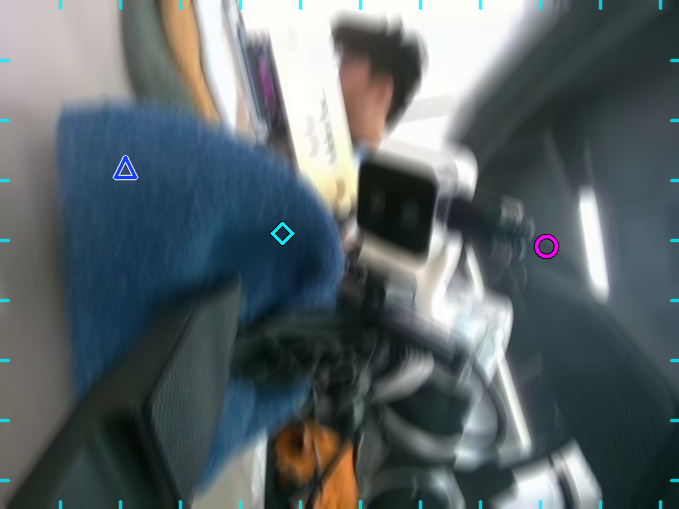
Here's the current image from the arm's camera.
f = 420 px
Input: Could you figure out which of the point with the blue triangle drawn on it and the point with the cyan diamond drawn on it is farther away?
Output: point with the cyan diamond drawn on it
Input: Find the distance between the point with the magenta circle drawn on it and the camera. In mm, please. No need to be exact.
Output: 153
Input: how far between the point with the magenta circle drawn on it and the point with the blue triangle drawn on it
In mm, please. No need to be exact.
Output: 139
